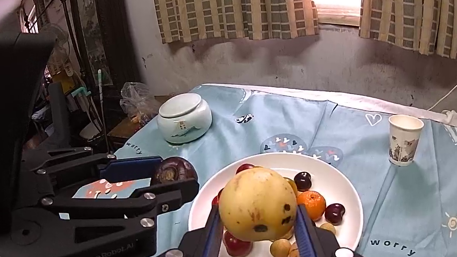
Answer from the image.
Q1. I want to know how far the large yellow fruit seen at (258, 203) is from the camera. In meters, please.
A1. 0.101 m

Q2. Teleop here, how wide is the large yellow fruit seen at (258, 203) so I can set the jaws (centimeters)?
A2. 3.7 cm

